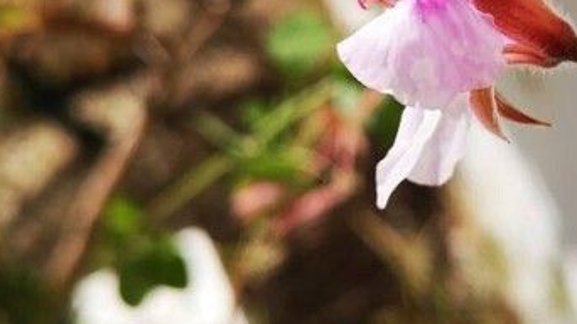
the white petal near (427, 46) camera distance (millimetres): 163
